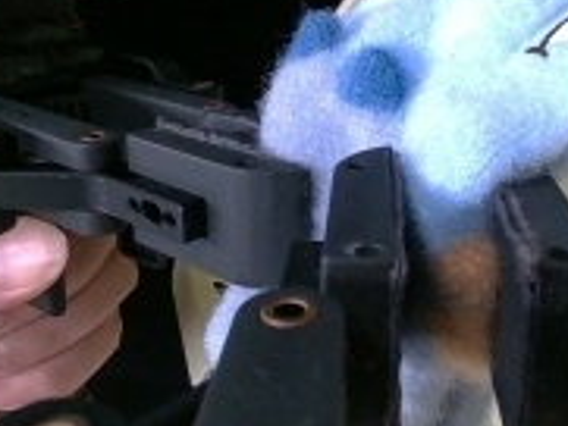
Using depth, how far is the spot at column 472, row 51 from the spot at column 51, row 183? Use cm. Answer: Around 8.6 cm, point to point.
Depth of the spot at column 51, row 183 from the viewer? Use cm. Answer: Its depth is about 13.8 cm.
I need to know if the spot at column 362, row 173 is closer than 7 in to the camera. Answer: yes
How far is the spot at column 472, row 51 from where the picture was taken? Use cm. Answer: Maybe 9.4 cm.
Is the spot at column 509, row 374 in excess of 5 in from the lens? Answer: no
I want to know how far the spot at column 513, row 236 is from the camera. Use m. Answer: 0.078 m.
